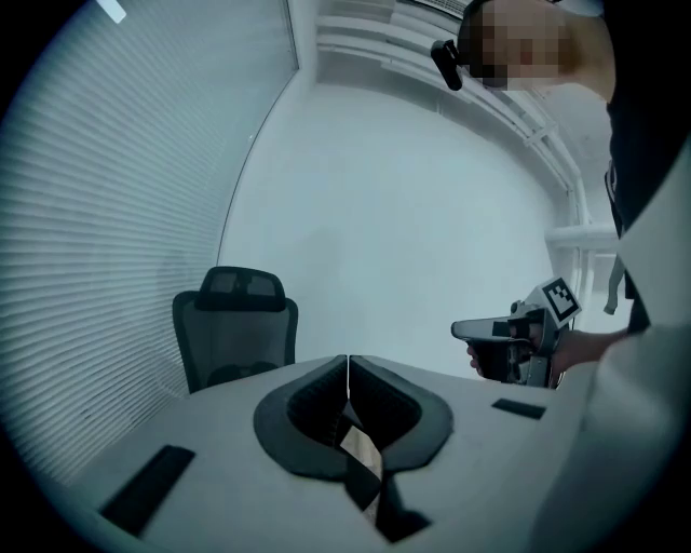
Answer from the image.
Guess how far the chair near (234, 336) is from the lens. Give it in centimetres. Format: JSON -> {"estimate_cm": 53.4}
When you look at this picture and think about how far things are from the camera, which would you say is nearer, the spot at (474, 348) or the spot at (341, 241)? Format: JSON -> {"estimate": "spot at (474, 348)"}
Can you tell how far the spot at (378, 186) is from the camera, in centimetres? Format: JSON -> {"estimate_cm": 92.1}
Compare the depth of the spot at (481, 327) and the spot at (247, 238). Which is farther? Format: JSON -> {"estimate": "spot at (247, 238)"}
